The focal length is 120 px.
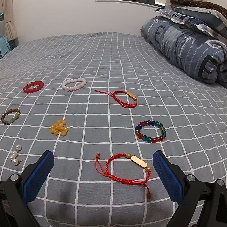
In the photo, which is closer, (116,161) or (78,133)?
(116,161)

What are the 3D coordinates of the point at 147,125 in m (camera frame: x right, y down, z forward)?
(0.072, 0.024, 0.253)

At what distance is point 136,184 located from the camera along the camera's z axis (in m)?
0.151

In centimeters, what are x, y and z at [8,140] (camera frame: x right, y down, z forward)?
(-22.4, 5.6, 18.4)

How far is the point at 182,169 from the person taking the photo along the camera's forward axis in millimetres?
172

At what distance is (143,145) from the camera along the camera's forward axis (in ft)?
0.703

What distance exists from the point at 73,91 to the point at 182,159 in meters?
0.316

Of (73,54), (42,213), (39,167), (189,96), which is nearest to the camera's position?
(39,167)

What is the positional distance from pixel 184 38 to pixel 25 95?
75.8 centimetres

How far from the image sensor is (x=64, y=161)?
174 millimetres

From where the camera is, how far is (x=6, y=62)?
26.16 inches

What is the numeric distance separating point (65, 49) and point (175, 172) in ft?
3.153

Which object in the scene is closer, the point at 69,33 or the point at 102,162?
the point at 102,162

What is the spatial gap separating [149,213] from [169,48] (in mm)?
778

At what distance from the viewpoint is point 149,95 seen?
33.8cm

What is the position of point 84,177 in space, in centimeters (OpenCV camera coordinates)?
(-4.2, 9.4, 15.9)

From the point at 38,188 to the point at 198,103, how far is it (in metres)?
0.426

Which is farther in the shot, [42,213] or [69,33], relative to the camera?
[69,33]

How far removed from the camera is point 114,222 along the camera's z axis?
11.3cm

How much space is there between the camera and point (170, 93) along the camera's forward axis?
35.0 centimetres

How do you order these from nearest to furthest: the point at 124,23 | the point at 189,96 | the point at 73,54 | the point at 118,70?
the point at 189,96, the point at 118,70, the point at 73,54, the point at 124,23

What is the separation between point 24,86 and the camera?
346 mm

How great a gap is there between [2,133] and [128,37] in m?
1.150
